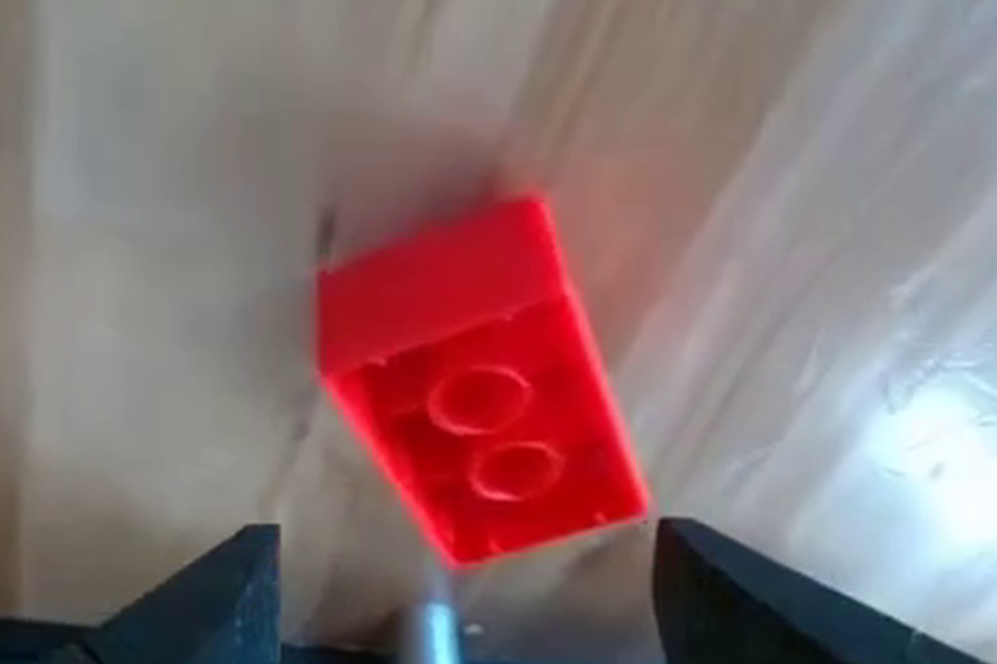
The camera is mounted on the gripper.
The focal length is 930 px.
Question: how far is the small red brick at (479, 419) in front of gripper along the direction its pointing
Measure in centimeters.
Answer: 1.8

